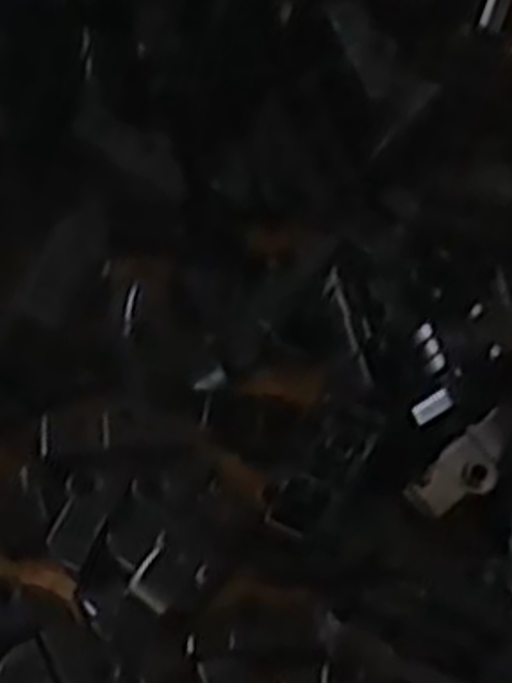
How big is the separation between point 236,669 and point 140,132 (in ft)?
0.628

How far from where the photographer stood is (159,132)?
0.418 metres

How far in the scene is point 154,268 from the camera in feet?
1.355

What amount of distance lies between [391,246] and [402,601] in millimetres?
132

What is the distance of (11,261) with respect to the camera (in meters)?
0.408

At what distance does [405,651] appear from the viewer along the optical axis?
33.0 cm

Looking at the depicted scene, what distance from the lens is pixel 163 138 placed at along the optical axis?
41.6 cm

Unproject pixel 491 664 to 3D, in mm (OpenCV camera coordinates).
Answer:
(68, 94, 341)

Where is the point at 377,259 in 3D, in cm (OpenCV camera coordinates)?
(4.2, -2.9, 42.1)

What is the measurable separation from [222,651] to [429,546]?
72 mm

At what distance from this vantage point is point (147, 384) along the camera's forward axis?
386mm

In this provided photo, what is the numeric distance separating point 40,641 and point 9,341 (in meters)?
0.107

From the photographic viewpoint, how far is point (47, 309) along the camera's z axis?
384mm

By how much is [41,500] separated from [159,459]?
40mm

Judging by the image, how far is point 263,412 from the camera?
0.386 metres

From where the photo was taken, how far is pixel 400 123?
435 mm

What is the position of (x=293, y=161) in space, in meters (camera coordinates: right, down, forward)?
(0.013, -0.064, 0.423)
